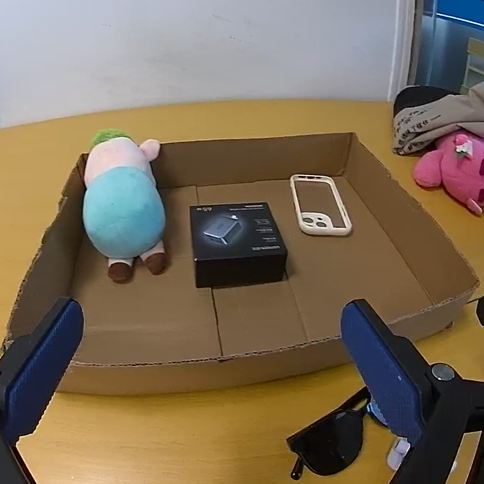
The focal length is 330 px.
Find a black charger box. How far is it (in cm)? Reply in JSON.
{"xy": [239, 244], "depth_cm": 35.9}
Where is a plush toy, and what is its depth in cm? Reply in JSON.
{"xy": [123, 207], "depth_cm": 35.9}
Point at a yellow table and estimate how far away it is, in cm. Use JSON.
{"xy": [163, 455], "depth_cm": 21.5}
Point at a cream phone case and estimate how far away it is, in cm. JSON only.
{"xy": [320, 204], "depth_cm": 47.2}
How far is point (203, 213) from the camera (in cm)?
40.5
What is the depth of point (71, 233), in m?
0.397
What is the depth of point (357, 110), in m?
0.859
